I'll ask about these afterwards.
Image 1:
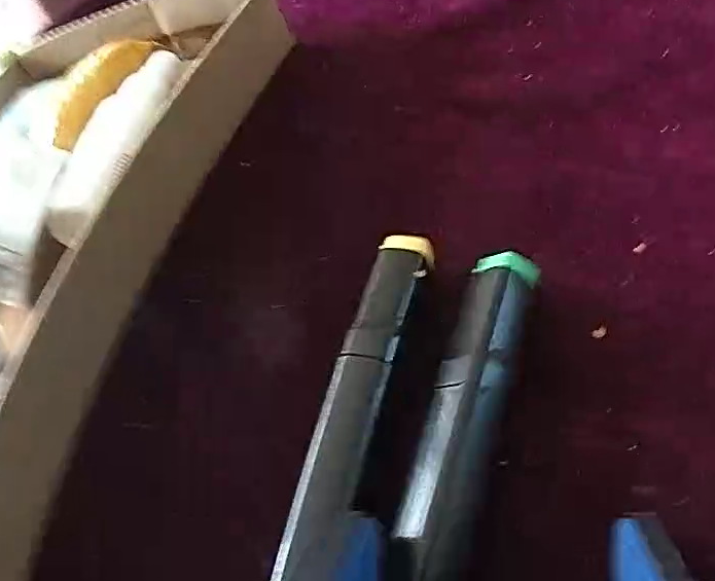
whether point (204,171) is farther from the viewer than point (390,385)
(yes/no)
Yes
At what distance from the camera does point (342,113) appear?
220 millimetres
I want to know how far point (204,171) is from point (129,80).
72 millimetres
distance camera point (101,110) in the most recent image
232 millimetres
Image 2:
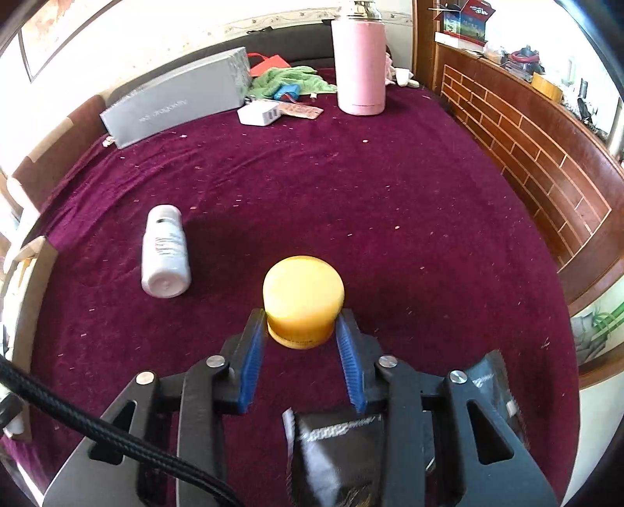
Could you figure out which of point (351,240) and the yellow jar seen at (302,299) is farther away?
Point (351,240)
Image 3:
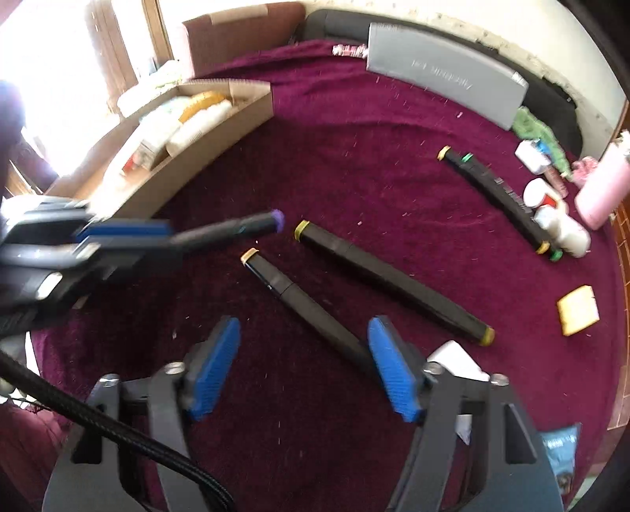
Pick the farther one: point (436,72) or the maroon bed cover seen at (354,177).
Point (436,72)
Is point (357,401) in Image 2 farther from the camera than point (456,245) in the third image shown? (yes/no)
No
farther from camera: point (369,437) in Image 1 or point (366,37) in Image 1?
Point (366,37) in Image 1
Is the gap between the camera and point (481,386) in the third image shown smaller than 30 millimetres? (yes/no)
No
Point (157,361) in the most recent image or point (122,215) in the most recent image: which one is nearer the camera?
Point (157,361) in the most recent image
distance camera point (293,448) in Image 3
99 millimetres
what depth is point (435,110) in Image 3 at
263 millimetres
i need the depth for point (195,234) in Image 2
193 millimetres
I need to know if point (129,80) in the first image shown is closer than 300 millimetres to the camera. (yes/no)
Yes
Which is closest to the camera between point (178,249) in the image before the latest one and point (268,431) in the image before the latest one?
Point (268,431) in the image before the latest one
